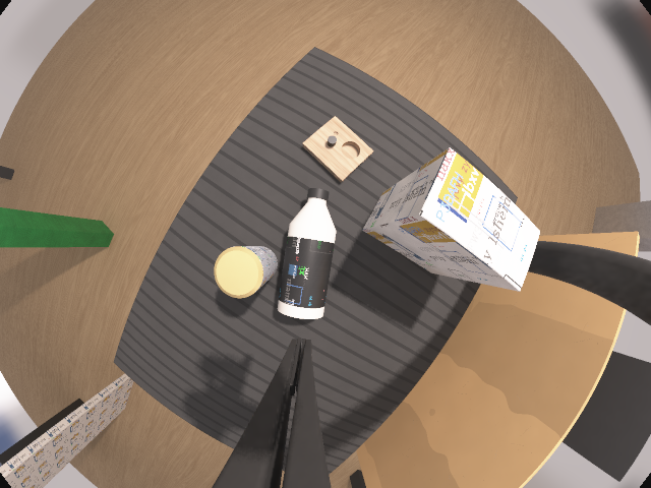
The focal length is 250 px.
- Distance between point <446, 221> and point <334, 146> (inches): 9.4
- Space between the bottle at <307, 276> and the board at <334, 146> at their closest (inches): 1.4
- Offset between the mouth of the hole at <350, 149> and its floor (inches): 0.5
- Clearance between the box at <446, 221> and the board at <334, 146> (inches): 2.3
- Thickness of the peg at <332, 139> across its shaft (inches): 0.5
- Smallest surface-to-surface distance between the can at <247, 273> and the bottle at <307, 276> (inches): 0.4
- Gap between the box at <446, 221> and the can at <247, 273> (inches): 5.4
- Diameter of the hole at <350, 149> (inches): 1.2
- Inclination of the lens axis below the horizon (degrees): 86
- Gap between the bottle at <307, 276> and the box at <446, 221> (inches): 1.8
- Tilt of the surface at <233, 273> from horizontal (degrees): 0
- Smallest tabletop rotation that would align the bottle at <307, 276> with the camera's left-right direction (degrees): 81
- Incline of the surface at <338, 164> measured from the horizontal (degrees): 0
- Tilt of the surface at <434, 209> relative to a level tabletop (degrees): 0
